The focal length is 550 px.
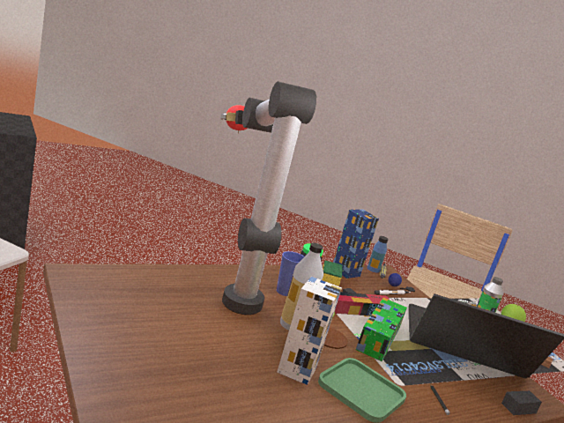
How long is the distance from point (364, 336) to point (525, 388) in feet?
1.417

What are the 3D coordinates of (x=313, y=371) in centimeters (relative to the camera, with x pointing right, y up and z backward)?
(6.6, -33.7, -115.9)

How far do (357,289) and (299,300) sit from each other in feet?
1.874

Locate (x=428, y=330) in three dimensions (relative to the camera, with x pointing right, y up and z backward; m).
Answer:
(0.366, -0.298, -1.363)

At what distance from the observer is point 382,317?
53.16 inches

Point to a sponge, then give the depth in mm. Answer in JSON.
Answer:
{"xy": [332, 272], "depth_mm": 1610}

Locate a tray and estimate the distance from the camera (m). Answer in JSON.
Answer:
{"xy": [362, 389], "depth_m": 1.162}

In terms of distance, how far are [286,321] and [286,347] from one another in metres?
0.190

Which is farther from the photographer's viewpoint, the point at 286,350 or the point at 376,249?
the point at 376,249

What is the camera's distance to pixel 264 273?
1580mm

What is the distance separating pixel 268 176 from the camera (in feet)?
4.102

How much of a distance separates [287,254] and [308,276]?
22.7cm

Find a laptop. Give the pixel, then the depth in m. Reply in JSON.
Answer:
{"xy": [481, 336], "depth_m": 1.318}

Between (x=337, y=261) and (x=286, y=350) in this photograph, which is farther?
(x=337, y=261)

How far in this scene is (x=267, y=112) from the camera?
1.306 meters

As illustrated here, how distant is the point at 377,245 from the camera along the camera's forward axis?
176.8 cm

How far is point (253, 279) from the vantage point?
133.0cm

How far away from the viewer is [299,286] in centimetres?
128.7

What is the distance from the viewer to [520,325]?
1.254m

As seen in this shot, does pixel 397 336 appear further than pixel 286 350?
Yes

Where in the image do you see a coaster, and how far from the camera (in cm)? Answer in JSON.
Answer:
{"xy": [335, 339], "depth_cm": 132.5}
